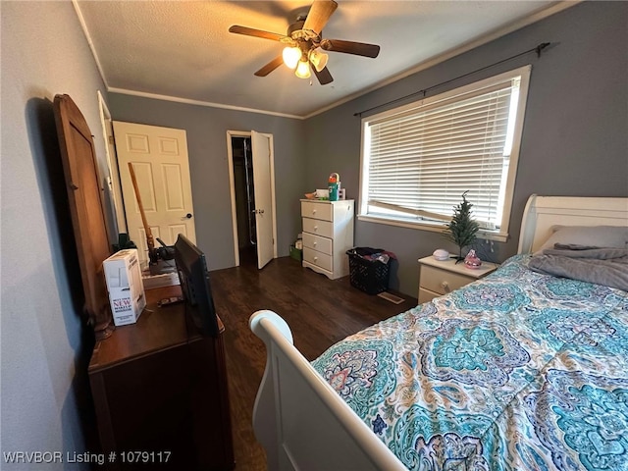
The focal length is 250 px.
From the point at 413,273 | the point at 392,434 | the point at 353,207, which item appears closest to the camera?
the point at 392,434

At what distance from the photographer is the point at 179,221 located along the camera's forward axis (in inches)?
135

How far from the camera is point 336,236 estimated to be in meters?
3.34

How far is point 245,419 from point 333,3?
2.35 m

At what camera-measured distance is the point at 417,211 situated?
2.75m

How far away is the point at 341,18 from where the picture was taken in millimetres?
1760

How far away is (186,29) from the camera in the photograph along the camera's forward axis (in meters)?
1.86

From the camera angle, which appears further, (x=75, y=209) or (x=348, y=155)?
(x=348, y=155)

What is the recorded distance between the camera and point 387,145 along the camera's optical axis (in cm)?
299

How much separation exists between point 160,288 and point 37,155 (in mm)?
880

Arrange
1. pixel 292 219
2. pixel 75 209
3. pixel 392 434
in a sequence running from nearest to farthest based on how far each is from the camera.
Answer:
pixel 392 434 → pixel 75 209 → pixel 292 219

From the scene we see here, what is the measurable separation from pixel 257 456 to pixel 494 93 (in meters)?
2.96

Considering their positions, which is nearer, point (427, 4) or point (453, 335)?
point (453, 335)

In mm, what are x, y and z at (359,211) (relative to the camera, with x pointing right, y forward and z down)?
(626, 3434, -330)

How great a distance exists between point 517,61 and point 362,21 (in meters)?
1.21

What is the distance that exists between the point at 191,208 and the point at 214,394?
299 centimetres

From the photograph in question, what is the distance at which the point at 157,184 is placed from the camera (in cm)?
319

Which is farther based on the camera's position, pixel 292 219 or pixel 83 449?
pixel 292 219

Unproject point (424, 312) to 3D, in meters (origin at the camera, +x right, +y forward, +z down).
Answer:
(0.48, 1.08, 0.33)

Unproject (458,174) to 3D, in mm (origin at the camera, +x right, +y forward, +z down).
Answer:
(1365, 2361, -578)

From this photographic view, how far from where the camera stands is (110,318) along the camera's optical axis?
104cm

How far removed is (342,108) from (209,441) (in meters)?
3.67

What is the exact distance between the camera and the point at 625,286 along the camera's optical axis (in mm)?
1214
